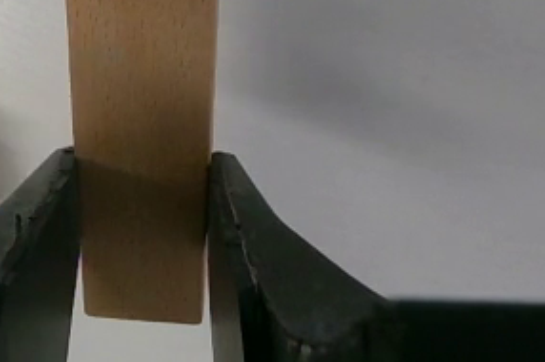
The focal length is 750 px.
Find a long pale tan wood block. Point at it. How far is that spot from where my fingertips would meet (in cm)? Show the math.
Where the fingertips would meet: at (145, 167), depth ≈ 14.9 cm
Long pale tan wood block: at (145, 100), depth ≈ 12.8 cm
Forward = object depth − fingertip depth = 12.8 − 14.9 = -2.1 cm
Right of the fingertips ≈ 0.1 cm
Down from the fingertips ≈ -1.4 cm
Total distance = √(forward² + right² + down²) = √((-2.1)² + 0.1² + (-1.4)²) = 2.5 cm
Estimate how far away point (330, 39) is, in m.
0.22
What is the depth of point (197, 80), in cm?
12.7
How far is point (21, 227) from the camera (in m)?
0.10
